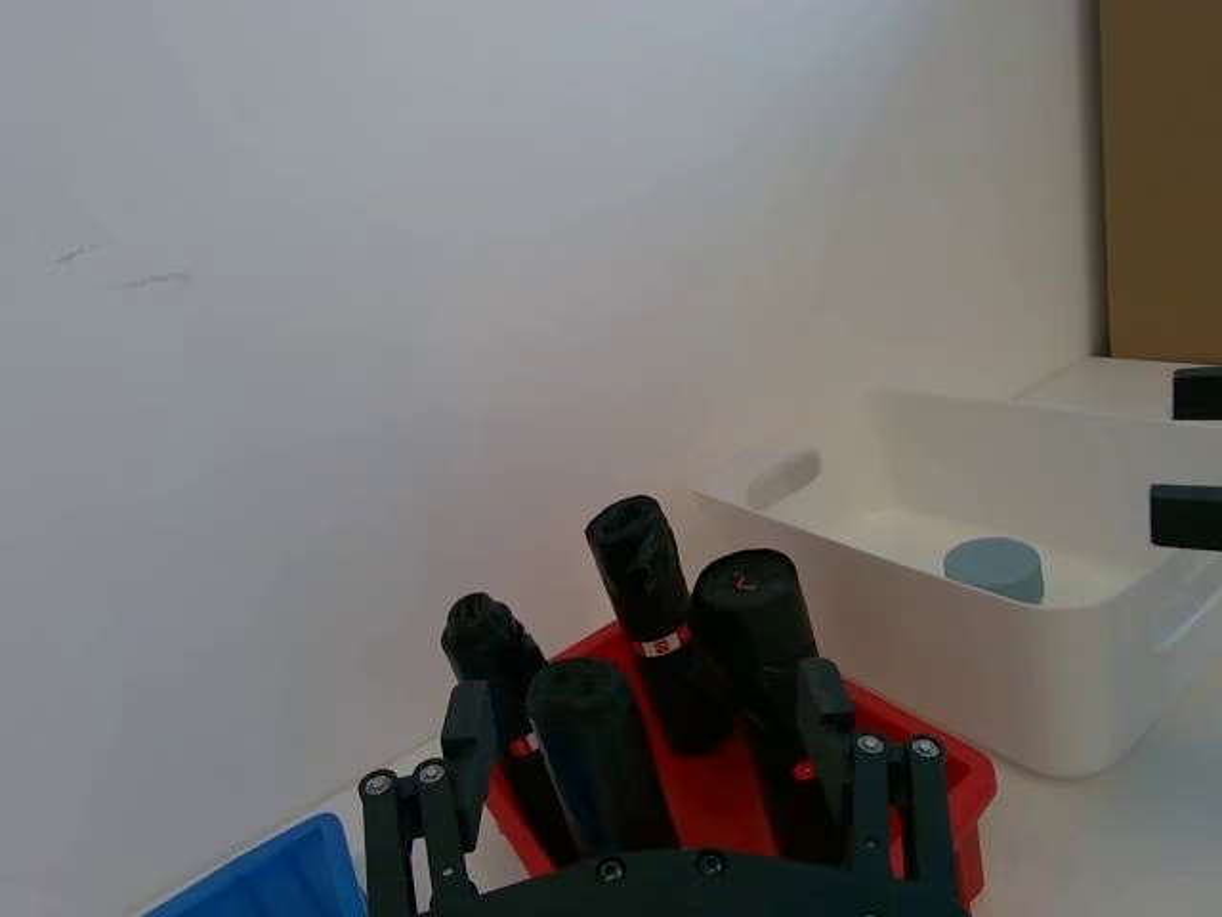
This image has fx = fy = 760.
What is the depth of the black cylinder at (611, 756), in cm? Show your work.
True size ≈ 3.9 cm
Edges: (552, 778), (649, 742)
Size in the image = √((649 - 552)² + (778 - 742)²) = 103 px
Distance = focal length × true size / size in the image = 760 × 3.9 / 103 = 28.8 cm
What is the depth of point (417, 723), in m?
0.535
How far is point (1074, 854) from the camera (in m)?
0.337
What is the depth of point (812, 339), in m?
0.647
